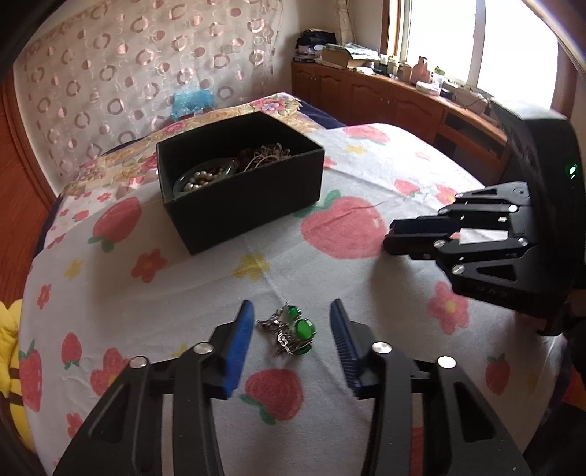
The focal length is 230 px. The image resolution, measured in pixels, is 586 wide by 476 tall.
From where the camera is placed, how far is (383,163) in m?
0.26

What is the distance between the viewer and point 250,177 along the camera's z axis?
0.15 metres

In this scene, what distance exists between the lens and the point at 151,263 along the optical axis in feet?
0.54

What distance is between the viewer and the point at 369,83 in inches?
44.63

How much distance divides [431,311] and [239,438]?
15.5 cm

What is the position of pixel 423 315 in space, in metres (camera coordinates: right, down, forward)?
(0.096, 0.048, 0.139)

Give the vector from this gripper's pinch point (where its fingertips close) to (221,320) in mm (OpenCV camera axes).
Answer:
(-47, 13, 8)

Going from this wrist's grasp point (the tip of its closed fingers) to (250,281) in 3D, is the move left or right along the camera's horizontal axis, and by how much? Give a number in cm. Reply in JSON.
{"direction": "left", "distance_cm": 3.0}

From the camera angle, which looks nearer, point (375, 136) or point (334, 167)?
point (334, 167)

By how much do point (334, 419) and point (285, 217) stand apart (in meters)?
0.16

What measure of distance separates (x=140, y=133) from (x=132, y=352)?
2.02 m

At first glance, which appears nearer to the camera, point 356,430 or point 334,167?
point 356,430

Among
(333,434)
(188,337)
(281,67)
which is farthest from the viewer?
(281,67)

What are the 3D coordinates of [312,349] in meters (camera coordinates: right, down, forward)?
(0.012, 0.062, 0.128)

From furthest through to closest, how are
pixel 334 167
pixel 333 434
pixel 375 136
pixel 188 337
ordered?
pixel 375 136 > pixel 334 167 > pixel 188 337 > pixel 333 434

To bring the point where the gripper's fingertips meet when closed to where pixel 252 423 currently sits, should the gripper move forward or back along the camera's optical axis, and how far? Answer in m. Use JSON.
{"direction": "back", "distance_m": 0.032}

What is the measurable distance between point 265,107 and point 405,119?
84.3 cm

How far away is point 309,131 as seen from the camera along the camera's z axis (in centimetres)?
92.0

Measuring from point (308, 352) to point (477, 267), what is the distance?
0.11 metres

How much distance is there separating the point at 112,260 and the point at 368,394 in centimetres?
22.8

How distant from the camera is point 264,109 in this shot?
110.0 centimetres

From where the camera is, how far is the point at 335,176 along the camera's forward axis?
237 mm

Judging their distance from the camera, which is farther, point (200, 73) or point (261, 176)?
point (200, 73)

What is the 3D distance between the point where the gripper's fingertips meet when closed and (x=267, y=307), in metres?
0.02

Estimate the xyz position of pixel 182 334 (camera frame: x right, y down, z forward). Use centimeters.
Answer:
(-7.4, 5.8, 13.1)

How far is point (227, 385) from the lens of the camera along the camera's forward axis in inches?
2.55

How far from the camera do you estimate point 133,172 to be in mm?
768
